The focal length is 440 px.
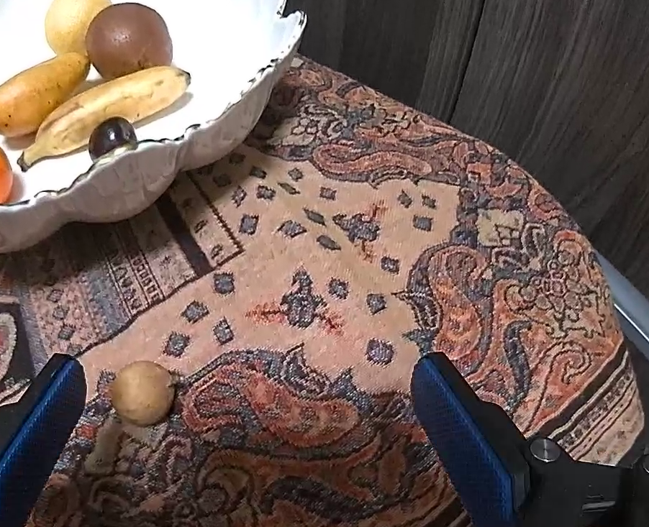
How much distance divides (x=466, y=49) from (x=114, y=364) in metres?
0.289

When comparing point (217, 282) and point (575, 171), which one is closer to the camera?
point (217, 282)

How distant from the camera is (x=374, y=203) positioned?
0.218 metres

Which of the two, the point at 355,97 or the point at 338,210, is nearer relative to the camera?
the point at 338,210

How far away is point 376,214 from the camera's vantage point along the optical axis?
0.213 meters

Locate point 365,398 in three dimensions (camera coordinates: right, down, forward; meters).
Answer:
(0.016, 0.050, 0.161)

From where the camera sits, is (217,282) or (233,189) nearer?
(217,282)

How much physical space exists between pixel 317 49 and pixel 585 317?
12.61 inches

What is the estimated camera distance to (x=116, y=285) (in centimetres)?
17.5

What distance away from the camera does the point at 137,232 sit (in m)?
0.192

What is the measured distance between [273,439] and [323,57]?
1.120 ft

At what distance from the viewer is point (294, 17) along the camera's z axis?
199 millimetres

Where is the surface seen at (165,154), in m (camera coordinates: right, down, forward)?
(-0.053, -0.037, 0.140)

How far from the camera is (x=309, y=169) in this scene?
228mm

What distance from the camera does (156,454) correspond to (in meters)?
0.138

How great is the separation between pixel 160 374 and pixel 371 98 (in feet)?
0.737

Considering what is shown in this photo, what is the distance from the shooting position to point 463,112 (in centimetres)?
31.4

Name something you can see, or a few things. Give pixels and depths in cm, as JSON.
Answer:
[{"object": "small tan round fruit", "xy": [139, 392], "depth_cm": 13.4}, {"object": "bowl", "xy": [96, 198], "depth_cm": 13.8}, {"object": "patterned cloth", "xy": [313, 241], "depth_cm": 18.9}]
